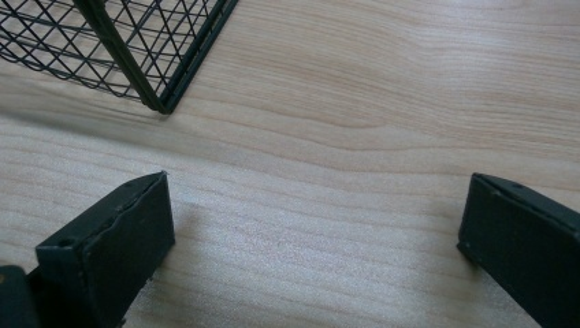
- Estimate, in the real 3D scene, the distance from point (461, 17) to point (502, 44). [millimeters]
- 24 millimeters
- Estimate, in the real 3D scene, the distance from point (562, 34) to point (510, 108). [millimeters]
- 57 millimeters
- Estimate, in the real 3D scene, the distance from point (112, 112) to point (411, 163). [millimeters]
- 118 millimeters
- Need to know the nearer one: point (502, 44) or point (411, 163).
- point (411, 163)
